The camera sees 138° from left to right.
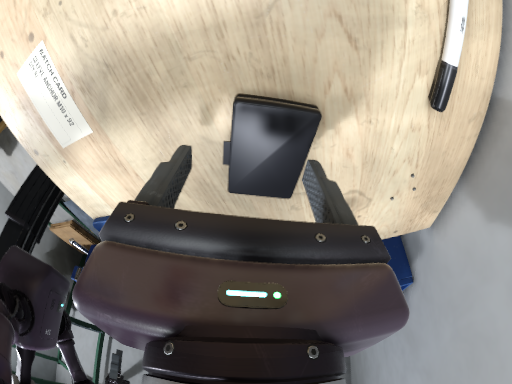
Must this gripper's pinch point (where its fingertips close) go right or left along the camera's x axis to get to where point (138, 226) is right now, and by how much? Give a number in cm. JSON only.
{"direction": "left", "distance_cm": 3.6}

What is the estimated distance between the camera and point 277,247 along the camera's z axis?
0.069m

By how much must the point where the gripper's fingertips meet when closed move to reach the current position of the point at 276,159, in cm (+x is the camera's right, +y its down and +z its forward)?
(2.4, -0.7, 3.1)

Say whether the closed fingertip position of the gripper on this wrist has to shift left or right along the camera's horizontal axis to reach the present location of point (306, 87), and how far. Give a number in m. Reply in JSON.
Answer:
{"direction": "right", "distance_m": 0.047}

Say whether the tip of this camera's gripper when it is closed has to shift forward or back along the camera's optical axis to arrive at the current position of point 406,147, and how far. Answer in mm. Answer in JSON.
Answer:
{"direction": "forward", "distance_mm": 30}

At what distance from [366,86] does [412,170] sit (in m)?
0.140

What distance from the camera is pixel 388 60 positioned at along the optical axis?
0.415 ft

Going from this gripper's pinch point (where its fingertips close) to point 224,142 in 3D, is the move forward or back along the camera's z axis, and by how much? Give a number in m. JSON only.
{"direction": "forward", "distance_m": 0.019}

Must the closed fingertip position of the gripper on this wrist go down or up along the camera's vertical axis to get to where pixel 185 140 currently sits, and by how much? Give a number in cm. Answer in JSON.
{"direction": "up", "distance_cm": 2.8}

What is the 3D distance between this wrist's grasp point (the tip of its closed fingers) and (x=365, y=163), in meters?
0.138

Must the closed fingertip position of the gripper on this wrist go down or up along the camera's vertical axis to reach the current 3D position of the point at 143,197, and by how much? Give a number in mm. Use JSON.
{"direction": "down", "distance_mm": 25}

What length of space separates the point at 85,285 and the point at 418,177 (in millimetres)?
326

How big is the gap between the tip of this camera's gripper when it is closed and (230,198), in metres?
0.111

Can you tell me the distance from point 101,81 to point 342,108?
224 millimetres

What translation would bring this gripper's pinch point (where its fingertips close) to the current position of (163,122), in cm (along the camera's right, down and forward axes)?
(-8.3, -4.4, 1.9)

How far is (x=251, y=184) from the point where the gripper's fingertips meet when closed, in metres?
0.060

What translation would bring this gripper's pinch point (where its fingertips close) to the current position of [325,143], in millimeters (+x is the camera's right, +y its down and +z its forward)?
(74, -25, 35)

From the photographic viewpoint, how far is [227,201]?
270mm

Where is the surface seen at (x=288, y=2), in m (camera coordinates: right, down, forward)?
(0.022, -0.131, 0.104)

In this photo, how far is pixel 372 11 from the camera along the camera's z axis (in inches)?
3.88
